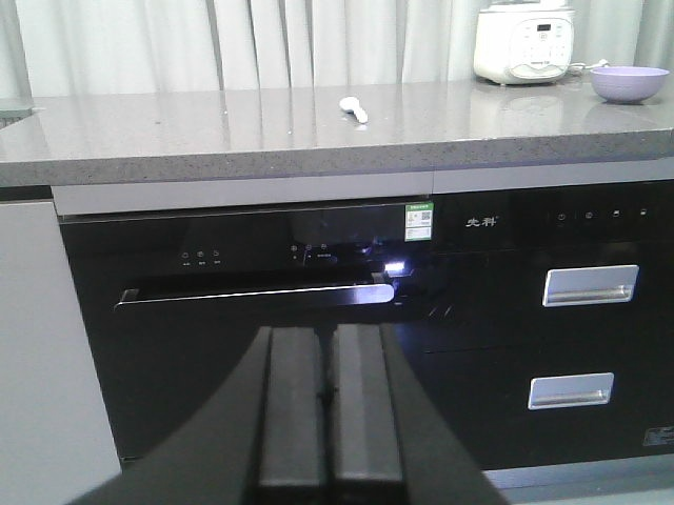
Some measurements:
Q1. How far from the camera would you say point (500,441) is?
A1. 105.7 cm

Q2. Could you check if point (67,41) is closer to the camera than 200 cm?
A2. Yes

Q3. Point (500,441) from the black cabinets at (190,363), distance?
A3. 64.0 cm

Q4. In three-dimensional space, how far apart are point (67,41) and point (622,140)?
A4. 124.9 cm

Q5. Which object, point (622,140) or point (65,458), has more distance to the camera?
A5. Point (65,458)

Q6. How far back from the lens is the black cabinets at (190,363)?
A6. 90.0 cm

